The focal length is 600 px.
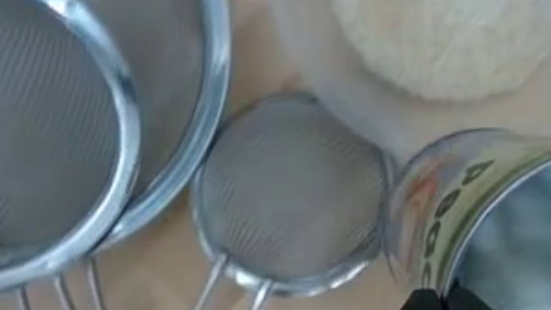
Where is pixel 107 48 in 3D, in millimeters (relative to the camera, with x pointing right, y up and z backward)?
(-60, 38, -237)

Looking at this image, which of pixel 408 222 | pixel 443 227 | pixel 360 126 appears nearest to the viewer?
pixel 443 227

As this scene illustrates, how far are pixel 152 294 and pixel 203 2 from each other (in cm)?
12.3

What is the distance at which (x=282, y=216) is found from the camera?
233 millimetres

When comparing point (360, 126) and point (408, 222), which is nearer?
point (408, 222)

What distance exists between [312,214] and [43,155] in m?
0.10

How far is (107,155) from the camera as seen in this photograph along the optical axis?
9.70 inches

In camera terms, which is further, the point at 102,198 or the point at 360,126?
the point at 102,198

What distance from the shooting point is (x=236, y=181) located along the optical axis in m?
0.24

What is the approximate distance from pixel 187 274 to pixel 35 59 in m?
0.10

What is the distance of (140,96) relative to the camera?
0.809ft

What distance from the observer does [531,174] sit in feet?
0.33

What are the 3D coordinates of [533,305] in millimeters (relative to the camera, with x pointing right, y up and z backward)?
(51, -30, -111)

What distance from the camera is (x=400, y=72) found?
249 mm

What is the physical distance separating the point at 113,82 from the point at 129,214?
0.168 feet

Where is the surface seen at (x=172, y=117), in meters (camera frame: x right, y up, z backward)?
(-0.039, 0.014, -0.247)

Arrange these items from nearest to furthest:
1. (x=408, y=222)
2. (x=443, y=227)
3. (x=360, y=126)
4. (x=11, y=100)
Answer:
(x=443, y=227) → (x=408, y=222) → (x=360, y=126) → (x=11, y=100)

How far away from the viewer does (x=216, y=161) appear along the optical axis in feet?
0.79

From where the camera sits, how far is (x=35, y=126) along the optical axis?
0.24m

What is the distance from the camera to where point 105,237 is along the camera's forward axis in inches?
9.65

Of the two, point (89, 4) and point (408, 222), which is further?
point (89, 4)

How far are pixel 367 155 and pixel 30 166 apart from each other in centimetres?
12.8
